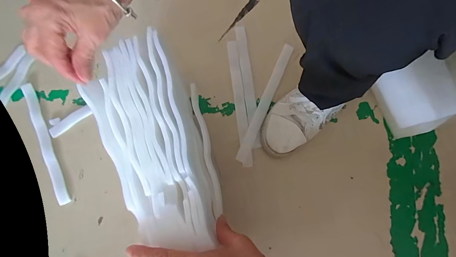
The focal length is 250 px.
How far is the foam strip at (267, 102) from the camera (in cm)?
49.4
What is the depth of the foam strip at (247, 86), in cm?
50.2
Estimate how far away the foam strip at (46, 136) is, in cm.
48.1
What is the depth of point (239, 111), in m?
0.487
